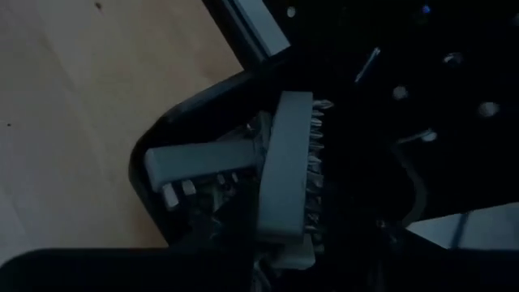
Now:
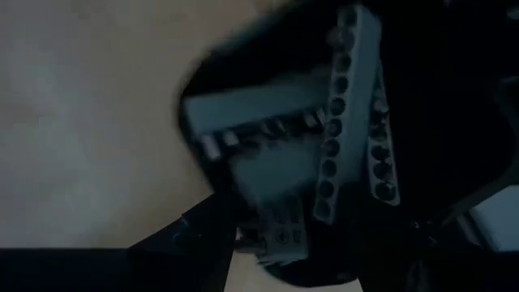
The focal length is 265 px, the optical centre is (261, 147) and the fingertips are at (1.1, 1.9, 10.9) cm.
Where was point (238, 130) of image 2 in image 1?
[195, 181]
